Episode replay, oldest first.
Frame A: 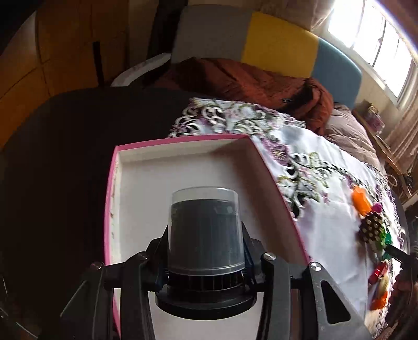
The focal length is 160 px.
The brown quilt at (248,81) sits 20.1 in from the camera.
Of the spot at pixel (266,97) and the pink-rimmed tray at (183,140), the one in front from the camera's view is the pink-rimmed tray at (183,140).
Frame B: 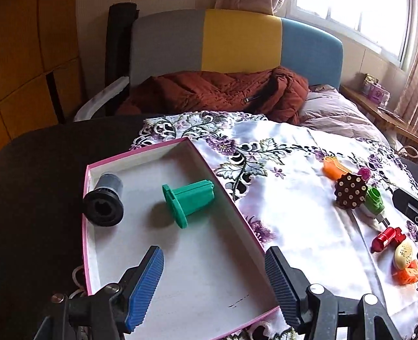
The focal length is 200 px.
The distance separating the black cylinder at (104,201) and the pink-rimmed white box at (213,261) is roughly 6.0 in.
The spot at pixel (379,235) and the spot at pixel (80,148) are 24.4 in apart.
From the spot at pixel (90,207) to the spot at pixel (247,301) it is 8.7 in.
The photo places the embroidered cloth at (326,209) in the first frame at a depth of 8.0 in.
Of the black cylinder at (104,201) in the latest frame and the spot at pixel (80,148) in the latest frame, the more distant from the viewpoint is the spot at pixel (80,148) in the latest frame.
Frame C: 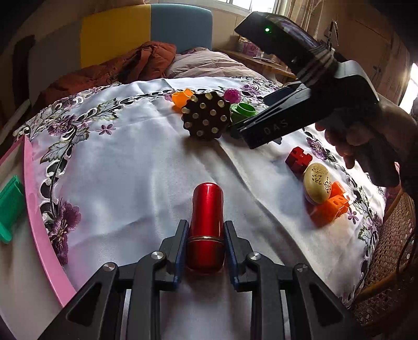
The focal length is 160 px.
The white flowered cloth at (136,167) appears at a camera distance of 6.0 in.
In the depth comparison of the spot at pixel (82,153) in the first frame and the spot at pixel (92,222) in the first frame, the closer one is the spot at pixel (92,222) in the first frame.
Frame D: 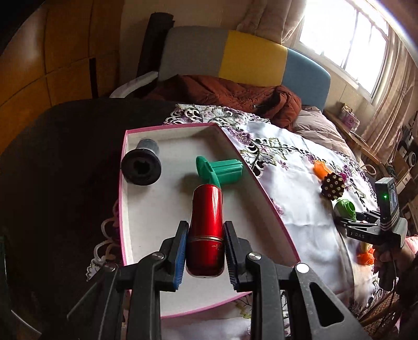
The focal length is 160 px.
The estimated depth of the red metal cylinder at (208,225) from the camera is 4.0 in.
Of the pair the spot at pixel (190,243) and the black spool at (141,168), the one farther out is the black spool at (141,168).
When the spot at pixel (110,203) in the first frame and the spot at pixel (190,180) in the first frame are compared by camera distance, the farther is the spot at pixel (190,180) in the first frame.
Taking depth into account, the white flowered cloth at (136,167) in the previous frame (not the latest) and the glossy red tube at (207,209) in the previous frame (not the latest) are 3.5 in apart.
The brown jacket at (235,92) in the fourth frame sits 27.1 in from the camera.
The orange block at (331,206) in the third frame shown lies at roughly 5.4 in from the camera.
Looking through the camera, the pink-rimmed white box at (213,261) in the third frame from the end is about 8.3 in away.
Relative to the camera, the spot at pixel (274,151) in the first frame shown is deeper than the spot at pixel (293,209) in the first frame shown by 2.1 in.
